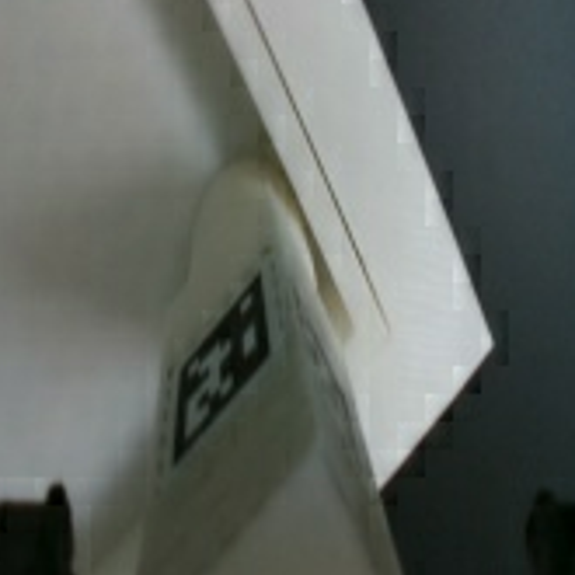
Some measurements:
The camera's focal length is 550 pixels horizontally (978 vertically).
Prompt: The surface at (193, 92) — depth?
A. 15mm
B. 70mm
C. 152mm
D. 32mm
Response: C

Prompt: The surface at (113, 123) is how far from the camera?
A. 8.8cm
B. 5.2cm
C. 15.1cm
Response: C

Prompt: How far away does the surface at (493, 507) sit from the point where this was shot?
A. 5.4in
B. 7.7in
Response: B

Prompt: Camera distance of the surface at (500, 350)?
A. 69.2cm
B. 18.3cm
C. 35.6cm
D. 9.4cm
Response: B

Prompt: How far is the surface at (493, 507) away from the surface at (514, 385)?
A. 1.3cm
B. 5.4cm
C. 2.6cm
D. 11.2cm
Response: C

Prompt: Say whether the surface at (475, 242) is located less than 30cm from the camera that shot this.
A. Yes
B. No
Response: A

